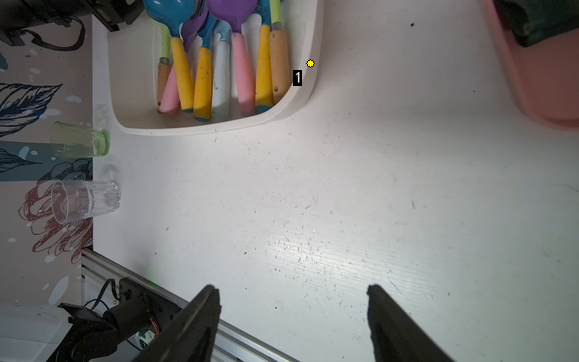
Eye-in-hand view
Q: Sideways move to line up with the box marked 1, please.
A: 0.017 m to the right
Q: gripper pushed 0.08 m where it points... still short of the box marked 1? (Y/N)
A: Y
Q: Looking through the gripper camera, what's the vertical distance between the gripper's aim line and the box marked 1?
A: 0.093 m up
